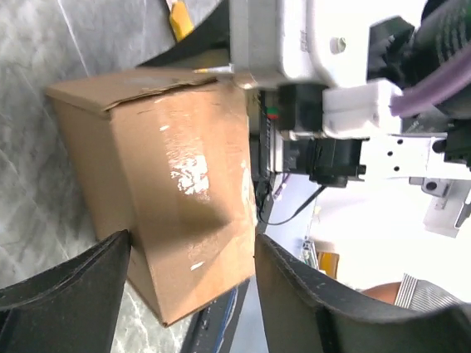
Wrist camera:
Input: Relative distance to fingertips: is the box seen at [158, 143] or the yellow utility knife seen at [182, 25] closer?
Output: The box
